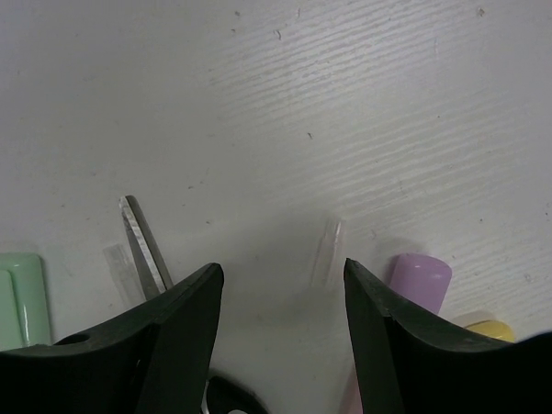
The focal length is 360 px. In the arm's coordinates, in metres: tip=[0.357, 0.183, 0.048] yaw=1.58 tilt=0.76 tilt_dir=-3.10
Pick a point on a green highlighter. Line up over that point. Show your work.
Green highlighter: pixel (23, 300)
Spot straight below the gripper: (286, 259)
Offset right in the image ≈ -0.118 m
Offset up in the image ≈ -0.015 m
Image right, in the arm's axes = (cos(yaw), sin(yaw)) = (cos(1.58), sin(1.58)) = (-0.009, 1.000)
Image up, in the arm's axes = (-sin(yaw), cos(yaw)) = (-1.000, -0.009)
Move = offset right × image right + offset up × image up = -0.118 × (-0.009, 1.000) + (-0.015) × (-1.000, -0.009) = (0.016, -0.118) m
Goal = tip + move = (0.357, 0.183) + (0.016, -0.118) = (0.373, 0.065) m
Length of the move = √(0.016² + (-0.118)²) = 0.119 m
Lined up already (within 0.02 m)? 0.119 ≥ 0.02, so no
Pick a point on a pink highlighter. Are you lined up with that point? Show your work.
Pink highlighter: pixel (421, 277)
Spot straight below the gripper: (286, 259)
Offset right in the image ≈ 0.058 m
Offset up in the image ≈ -0.005 m
Image right, in the arm's axes = (cos(yaw), sin(yaw)) = (cos(1.58), sin(1.58)) = (-0.009, 1.000)
Image up, in the arm's axes = (-sin(yaw), cos(yaw)) = (-1.000, -0.009)
Move = offset right × image right + offset up × image up = 0.058 × (-0.009, 1.000) + (-0.005) × (-1.000, -0.009) = (0.004, 0.058) m
Goal = tip + move = (0.357, 0.183) + (0.004, 0.058) = (0.361, 0.241) m
Length of the move = √(0.004² + 0.058²) = 0.058 m
Lined up (within 0.02 m)? 0.058 ≥ 0.02, so no
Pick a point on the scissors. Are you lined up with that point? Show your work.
Scissors: pixel (225, 397)
Spot straight below the gripper: (286, 259)
Offset right in the image ≈ -0.031 m
Offset up in the image ≈ -0.067 m
Image right, in the arm's axes = (cos(yaw), sin(yaw)) = (cos(1.58), sin(1.58)) = (-0.009, 1.000)
Image up, in the arm's axes = (-sin(yaw), cos(yaw)) = (-1.000, -0.009)
Move = offset right × image right + offset up × image up = -0.031 × (-0.009, 1.000) + (-0.067) × (-1.000, -0.009) = (0.067, -0.030) m
Goal = tip + move = (0.357, 0.183) + (0.067, -0.030) = (0.424, 0.153) m
Length of the move = √(0.067² + (-0.030)²) = 0.073 m
Lined up (within 0.02 m)? 0.073 ≥ 0.02, so no
